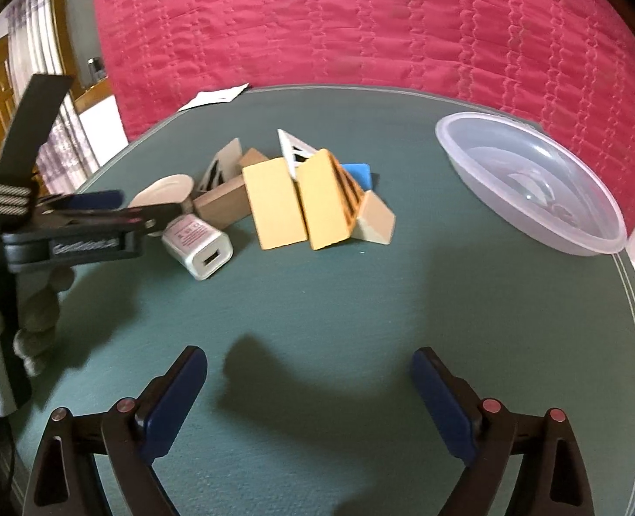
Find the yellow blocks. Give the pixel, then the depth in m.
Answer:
[324, 203], 0.158 m

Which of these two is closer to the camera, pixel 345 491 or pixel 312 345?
pixel 345 491

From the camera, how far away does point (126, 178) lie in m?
0.288

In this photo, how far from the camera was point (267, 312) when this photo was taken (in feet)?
0.457

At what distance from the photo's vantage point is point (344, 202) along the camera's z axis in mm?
152

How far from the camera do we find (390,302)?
0.138 metres

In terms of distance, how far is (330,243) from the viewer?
0.156 metres

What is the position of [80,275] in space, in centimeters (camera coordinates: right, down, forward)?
(-21.5, 1.3, 17.3)

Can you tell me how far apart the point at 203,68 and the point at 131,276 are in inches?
24.12

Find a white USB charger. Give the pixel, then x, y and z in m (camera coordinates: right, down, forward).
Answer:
(198,246), at (-0.070, -0.008, 0.147)

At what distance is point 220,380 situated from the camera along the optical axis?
0.115 m

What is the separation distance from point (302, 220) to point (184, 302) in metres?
0.090

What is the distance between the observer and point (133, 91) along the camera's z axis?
57.9cm

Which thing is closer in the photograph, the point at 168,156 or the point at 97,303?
the point at 97,303

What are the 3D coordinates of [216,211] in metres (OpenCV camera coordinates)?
(-0.069, -0.033, 0.176)

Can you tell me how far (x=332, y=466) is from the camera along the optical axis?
86mm

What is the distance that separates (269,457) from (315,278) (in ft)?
0.319

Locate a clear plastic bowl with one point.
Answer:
[530, 182]

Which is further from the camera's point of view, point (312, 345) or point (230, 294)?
point (230, 294)

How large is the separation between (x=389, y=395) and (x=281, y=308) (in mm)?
71
